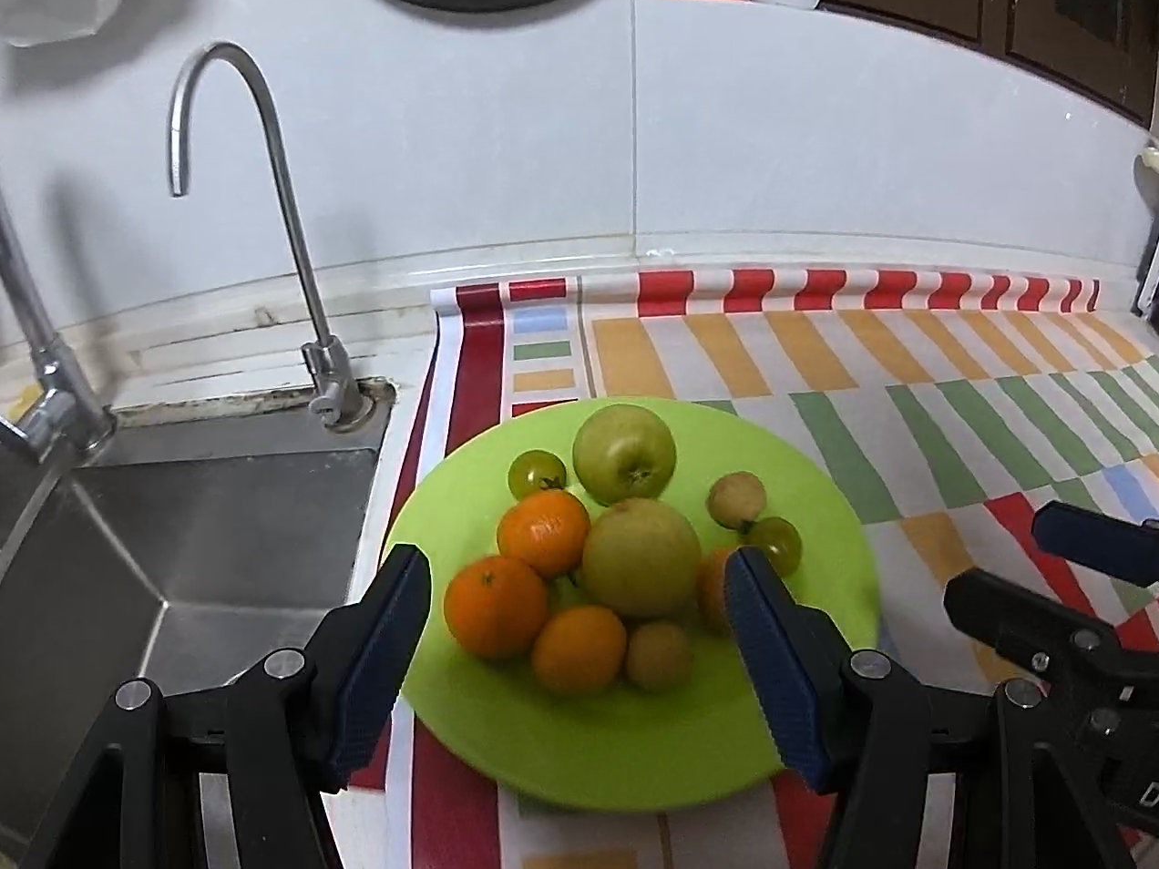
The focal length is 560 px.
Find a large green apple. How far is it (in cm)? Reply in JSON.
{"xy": [620, 447], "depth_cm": 23.9}
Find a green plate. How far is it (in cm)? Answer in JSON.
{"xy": [626, 748], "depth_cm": 17.3}
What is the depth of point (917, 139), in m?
0.37
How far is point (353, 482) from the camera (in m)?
0.33
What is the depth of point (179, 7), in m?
0.25
